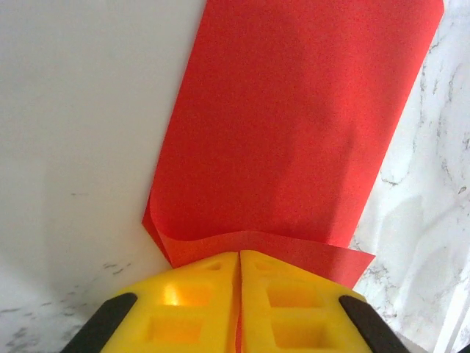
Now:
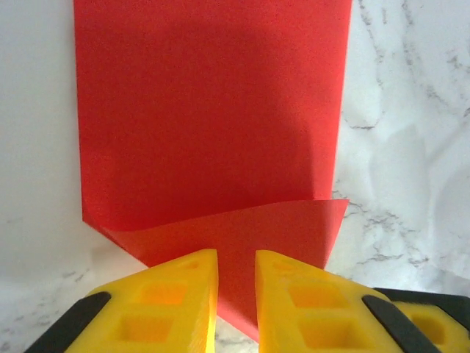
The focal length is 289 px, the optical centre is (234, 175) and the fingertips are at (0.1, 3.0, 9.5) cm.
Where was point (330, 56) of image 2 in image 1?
[386, 118]
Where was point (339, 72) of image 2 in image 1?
[389, 131]
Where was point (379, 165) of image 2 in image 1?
[389, 221]
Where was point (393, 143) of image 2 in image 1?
[405, 203]
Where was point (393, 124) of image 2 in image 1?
[410, 187]
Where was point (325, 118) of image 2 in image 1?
[365, 172]
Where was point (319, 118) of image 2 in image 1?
[360, 172]
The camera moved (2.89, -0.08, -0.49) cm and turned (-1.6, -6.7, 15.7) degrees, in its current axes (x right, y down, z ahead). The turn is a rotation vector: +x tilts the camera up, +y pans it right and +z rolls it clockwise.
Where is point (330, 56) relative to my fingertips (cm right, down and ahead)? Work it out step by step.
Match in image 1: (386, 118)
Lens distortion: small
Without the rotation = (386, 118) rotated by (1.6, 6.7, -15.7) degrees = (409, 58)
Disparity in x = 409 − 330 = 79 px
Pixels from centre = 409 − 234 = 175 px
Depth = (focal length × move right − pixels from centre × move ahead) ÷ disparity = (289 × 2.89 − 175 × (-0.49)) ÷ 79 = (835.21 − (-85.75)) ÷ 79 = 920.96 ÷ 79 = 11.7 cm
Right of the camera = (x − centre x) × depth ÷ focal length = (330 − 234) × 11.7 ÷ 289 = 3.9 cm
Down from the camera = (y − centre y) × depth ÷ focal length = (56 − 175) × 11.7 ÷ 289 = -4.8 cm
From the fingertips = (right, down, depth) − fingertips = (3.9, -4.8, 11.7) − (0.1, 3.0, 9.5) = (3.8, -7.8, 2.2) cm
Between the fingers? no
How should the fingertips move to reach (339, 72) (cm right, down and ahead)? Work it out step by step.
Match in image 1: (389, 131)
Lens distortion: small
Without the rotation = (389, 131) rotated by (1.6, 6.7, -15.7) degrees = (416, 71)
Disparity in x = 416 − 339 = 77 px
Pixels from centre = 416 − 234 = 182 px
Depth = (focal length × move right − pixels from centre × move ahead) ÷ disparity = (289 × 2.89 − 182 × (-0.49)) ÷ 77 = (835.21 − (-89.18)) ÷ 77 = 924.39 ÷ 77 = 12.0 cm
Right of the camera = (x − centre x) × depth ÷ focal length = (339 − 234) × 12.0 ÷ 289 = 4.4 cm
Down from the camera = (y − centre y) × depth ÷ focal length = (72 − 175) × 12.0 ÷ 289 = -4.3 cm
From the fingertips = (right, down, depth) − fingertips = (4.4, -4.3, 12.0) − (0.1, 3.0, 9.5) = (4.3, -7.3, 2.5) cm
Between the fingers? no
